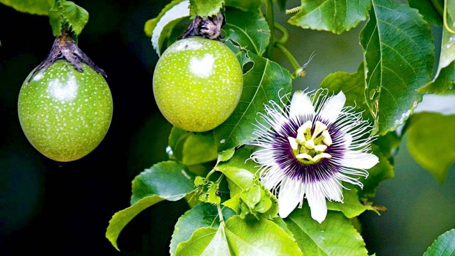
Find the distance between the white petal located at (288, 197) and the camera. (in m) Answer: Around 0.521m
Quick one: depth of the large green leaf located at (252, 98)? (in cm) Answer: Around 52.5cm
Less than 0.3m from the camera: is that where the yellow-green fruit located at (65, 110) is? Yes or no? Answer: No
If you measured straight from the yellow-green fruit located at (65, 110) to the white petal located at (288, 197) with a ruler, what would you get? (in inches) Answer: Around 5.3in
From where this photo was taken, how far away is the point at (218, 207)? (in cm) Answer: Around 52.1cm
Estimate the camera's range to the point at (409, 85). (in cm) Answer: Around 51.9cm
